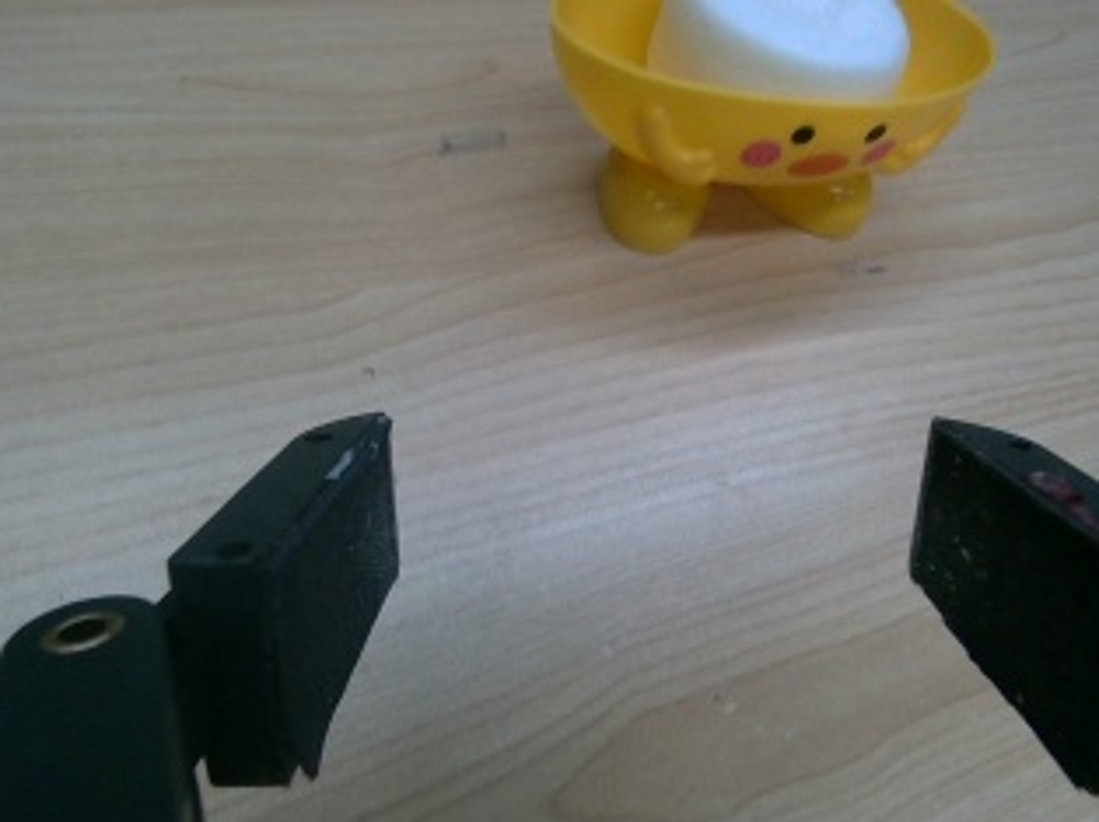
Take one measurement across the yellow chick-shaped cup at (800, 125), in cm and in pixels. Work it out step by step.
Real span ≈ 9.7 cm
Opposite edges: (596, 125), (953, 125)
Apparent span = 953 − 596 = 357 px
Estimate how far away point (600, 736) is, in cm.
14.7
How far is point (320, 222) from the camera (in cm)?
20.6
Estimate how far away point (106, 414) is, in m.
0.17
